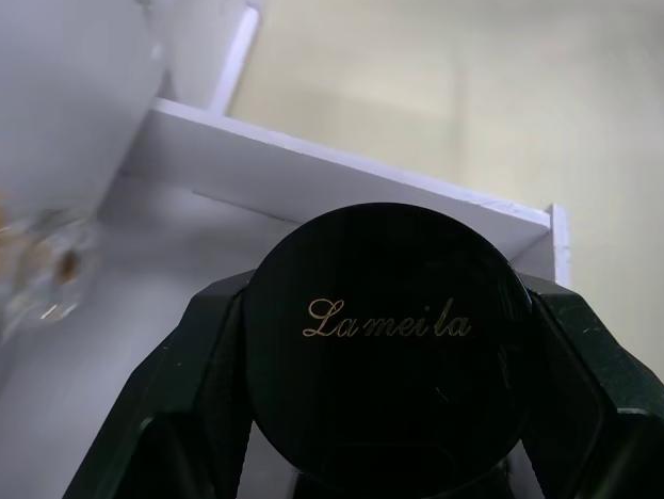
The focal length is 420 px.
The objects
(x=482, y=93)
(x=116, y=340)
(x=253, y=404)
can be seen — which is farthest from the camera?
(x=482, y=93)

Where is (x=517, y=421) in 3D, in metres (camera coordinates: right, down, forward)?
(0.030, 0.028, 0.067)

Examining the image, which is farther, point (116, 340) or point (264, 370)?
point (116, 340)

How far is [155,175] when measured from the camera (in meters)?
0.15

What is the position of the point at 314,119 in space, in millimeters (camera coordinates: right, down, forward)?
(-8, -62, 200)

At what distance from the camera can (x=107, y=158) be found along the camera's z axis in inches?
4.13

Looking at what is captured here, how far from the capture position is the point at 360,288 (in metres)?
0.07

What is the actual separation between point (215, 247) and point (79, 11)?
7.6 cm

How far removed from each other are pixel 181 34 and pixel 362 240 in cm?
12.2

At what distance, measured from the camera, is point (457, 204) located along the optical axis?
119mm

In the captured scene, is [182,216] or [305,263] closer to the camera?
[305,263]

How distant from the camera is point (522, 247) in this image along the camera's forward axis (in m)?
0.13

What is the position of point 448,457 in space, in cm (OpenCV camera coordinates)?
(1.8, 3.3, 6.5)

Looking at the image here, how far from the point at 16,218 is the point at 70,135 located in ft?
0.07

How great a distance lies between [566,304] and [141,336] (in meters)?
0.12

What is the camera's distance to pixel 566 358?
0.206ft

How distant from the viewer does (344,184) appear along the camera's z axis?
0.407 feet

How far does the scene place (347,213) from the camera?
0.248 ft

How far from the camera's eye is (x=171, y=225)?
145 millimetres

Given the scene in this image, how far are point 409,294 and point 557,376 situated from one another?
26 millimetres

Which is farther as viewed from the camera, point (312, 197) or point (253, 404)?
point (312, 197)

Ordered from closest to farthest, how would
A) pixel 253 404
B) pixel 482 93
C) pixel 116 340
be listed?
pixel 253 404 → pixel 116 340 → pixel 482 93

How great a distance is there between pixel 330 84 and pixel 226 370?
0.583 feet
